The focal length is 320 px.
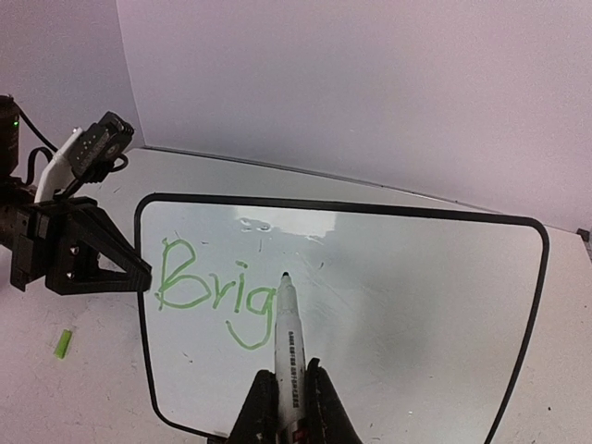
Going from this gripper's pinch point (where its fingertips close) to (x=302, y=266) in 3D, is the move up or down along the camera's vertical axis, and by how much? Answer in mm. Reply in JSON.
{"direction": "up", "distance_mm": 24}

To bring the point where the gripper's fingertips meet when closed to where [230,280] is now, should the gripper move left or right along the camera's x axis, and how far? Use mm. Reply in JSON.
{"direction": "left", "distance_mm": 41}

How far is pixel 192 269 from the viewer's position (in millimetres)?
213

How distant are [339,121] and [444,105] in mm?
204

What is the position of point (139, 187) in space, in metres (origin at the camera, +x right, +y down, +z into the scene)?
(-0.331, -0.080, 0.648)

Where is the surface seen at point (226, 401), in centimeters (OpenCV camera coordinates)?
(-5.0, 14.1, 22.2)

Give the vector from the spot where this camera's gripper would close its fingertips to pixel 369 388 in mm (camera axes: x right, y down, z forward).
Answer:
(54, 64, 105)

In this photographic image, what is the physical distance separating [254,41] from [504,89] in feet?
1.53

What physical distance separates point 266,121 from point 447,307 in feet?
1.90

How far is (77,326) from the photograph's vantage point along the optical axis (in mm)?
351

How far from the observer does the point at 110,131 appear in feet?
0.65

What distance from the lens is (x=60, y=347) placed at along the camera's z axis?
0.32 meters

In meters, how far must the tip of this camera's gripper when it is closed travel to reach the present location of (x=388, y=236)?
0.12

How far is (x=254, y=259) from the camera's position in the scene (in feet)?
0.67

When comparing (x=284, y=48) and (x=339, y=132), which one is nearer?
(x=284, y=48)

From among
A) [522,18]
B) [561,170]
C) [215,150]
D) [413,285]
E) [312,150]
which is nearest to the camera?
[413,285]

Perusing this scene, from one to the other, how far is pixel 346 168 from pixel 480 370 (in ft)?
1.68

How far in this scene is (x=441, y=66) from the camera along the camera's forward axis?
0.44 metres

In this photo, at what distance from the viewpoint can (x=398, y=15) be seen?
41.7 centimetres

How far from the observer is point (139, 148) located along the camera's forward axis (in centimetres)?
84.6

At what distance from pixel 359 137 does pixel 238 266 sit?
1.521ft

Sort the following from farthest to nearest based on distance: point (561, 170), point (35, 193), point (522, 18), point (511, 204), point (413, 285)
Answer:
1. point (511, 204)
2. point (561, 170)
3. point (522, 18)
4. point (35, 193)
5. point (413, 285)

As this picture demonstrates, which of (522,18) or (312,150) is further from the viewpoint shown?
(312,150)

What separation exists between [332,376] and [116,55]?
91.8cm

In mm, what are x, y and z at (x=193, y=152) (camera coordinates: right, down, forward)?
(-261, -195, 832)

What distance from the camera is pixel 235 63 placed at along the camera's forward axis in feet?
2.00

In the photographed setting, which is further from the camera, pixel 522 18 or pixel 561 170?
pixel 561 170
